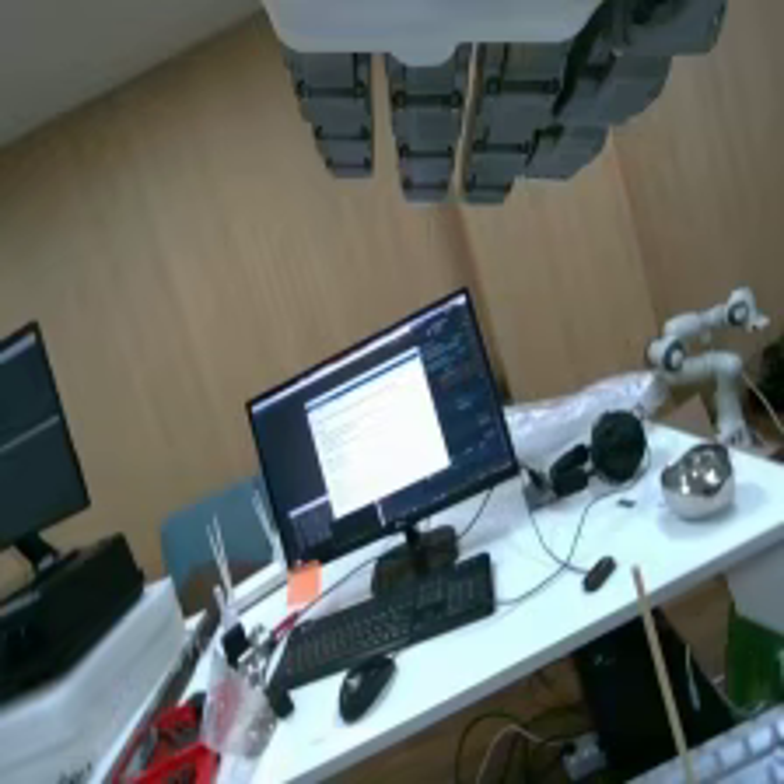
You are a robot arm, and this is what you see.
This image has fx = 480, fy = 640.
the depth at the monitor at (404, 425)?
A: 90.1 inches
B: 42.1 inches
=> B
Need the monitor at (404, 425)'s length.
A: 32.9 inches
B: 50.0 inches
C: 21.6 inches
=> C
